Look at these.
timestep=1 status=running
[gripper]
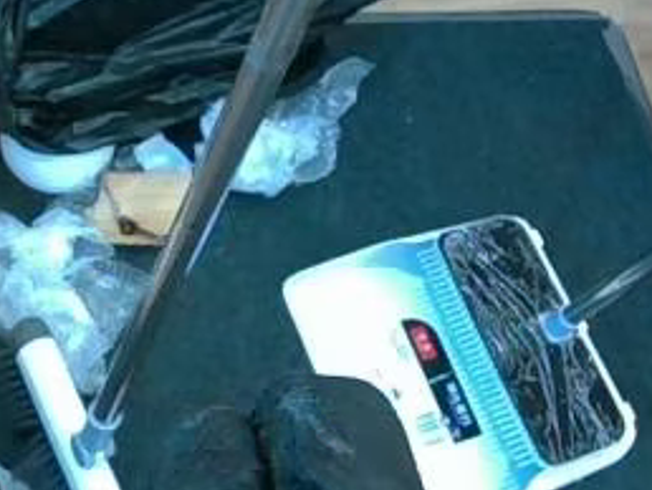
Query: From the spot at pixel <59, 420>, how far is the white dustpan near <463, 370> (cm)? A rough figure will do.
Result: approximately 36 centimetres
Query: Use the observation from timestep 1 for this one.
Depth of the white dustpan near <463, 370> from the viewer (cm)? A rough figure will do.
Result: approximately 89 centimetres
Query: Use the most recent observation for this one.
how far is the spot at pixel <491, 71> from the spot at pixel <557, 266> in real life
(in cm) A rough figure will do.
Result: approximately 22 centimetres
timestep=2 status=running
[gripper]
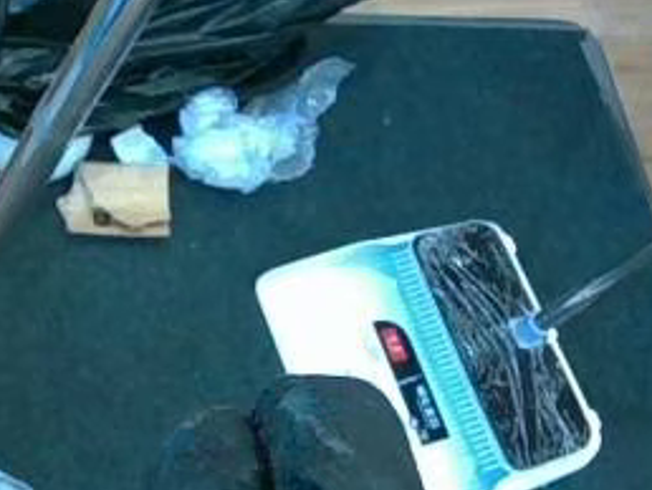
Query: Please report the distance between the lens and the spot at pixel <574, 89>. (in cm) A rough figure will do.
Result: approximately 113 centimetres
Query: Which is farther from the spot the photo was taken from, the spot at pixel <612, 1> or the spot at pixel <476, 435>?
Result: the spot at pixel <612, 1>
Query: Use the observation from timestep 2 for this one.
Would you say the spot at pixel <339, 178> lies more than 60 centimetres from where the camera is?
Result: yes
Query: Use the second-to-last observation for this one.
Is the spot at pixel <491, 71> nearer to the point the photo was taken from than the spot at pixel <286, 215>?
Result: no
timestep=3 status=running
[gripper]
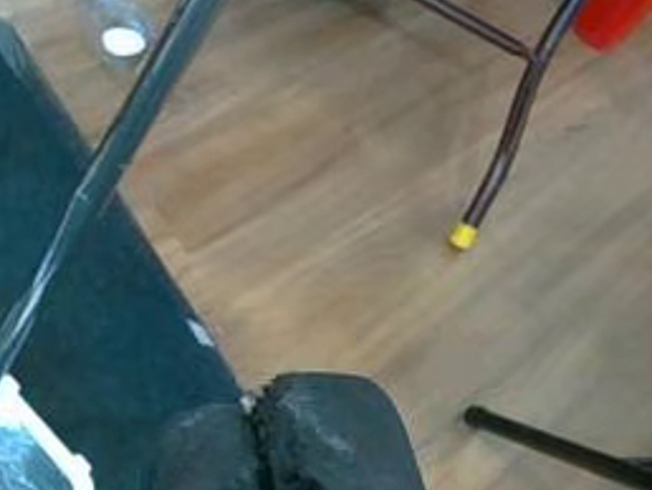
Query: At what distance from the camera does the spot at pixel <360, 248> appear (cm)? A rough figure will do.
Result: approximately 111 centimetres
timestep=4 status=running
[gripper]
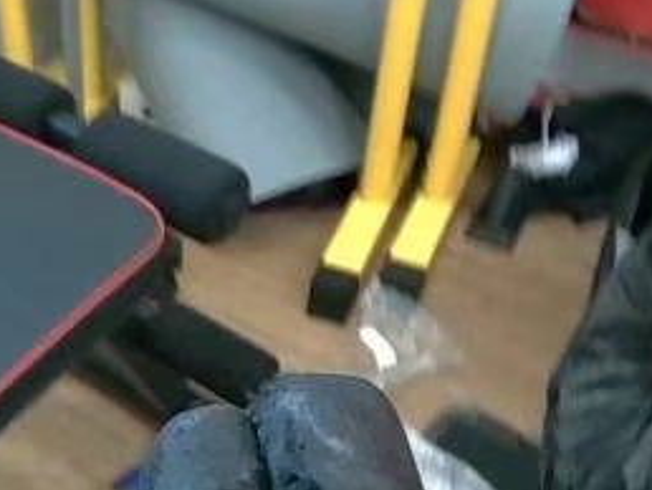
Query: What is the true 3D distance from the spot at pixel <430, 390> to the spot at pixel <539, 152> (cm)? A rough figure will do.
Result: approximately 37 centimetres
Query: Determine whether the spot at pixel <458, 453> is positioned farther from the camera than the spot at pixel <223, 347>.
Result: yes
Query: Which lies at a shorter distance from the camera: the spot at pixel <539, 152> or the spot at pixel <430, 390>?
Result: the spot at pixel <430, 390>
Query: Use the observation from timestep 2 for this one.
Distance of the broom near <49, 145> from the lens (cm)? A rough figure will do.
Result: approximately 39 centimetres
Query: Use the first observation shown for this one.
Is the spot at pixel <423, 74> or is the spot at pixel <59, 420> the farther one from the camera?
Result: the spot at pixel <423, 74>
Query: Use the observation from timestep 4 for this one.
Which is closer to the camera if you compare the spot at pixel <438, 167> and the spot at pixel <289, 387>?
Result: the spot at pixel <289, 387>
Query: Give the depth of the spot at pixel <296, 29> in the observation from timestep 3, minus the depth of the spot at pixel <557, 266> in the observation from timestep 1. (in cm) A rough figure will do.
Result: 19 centimetres
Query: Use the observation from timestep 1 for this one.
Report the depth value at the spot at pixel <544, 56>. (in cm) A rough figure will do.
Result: approximately 111 centimetres
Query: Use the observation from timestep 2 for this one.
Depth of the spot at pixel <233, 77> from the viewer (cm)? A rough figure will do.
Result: approximately 89 centimetres
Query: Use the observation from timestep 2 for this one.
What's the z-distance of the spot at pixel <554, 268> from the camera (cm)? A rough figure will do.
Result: approximately 103 centimetres
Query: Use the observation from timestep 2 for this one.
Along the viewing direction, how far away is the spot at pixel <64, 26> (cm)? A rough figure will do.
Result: approximately 78 centimetres
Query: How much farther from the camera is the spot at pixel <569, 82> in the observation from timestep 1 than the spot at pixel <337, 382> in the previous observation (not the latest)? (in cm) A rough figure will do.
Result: 102 centimetres
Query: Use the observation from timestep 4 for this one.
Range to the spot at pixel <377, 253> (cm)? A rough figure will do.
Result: approximately 121 centimetres
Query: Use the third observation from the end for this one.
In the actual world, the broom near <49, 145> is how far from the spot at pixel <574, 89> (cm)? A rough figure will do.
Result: approximately 83 centimetres
